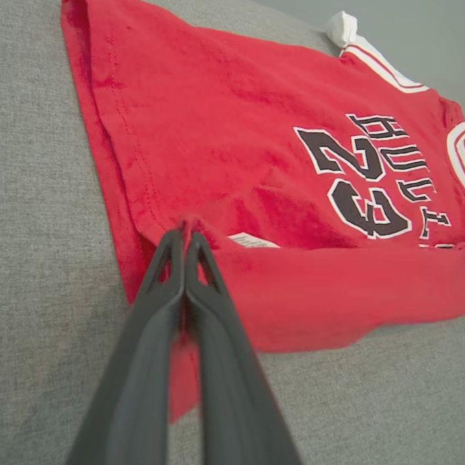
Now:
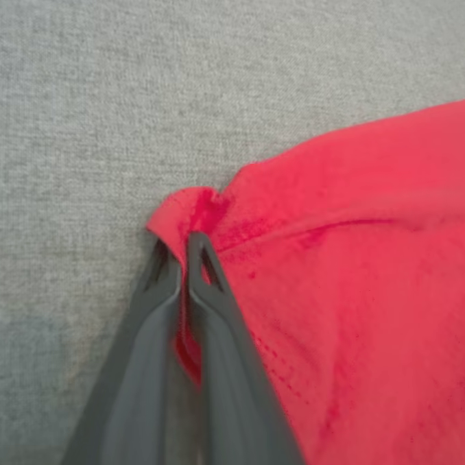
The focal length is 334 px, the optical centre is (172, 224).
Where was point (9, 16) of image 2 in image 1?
[5, 92]
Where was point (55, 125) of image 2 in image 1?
[36, 159]
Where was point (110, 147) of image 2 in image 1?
[70, 172]
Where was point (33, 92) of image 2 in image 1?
[21, 139]
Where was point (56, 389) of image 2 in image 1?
[37, 314]
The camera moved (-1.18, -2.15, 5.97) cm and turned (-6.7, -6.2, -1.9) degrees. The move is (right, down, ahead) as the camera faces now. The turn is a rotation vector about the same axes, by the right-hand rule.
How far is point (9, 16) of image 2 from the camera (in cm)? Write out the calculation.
Same point in image 1: (5, 92)
Lens distortion: too large to triangulate
Depth by eye: about 9.9 cm
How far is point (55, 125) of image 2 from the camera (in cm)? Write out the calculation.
Same point in image 1: (36, 159)
Lens distortion: small
Corrected for the turn = (36, 159) rotated by (6.7, 6.2, 1.9) degrees = (76, 117)
Disparity in x = 76 - 55 = 21 px
Pixels from centre = 76 - 172 = -96 px
Depth = (focal length * move right - pixels from centre * move ahead) / disparity = (334 * (-1.18) - (-96) * 5.97) / 21 = (-394.12 - (-573.12)) / 21 = 179 / 21 = 8.5 cm
